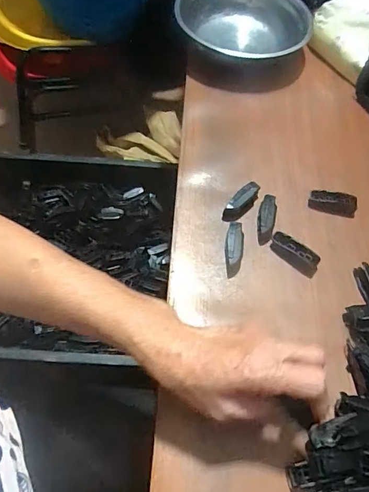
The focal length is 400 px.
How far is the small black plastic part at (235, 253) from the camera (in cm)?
43.6
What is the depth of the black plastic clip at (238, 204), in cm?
47.0
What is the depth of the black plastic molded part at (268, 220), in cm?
46.4
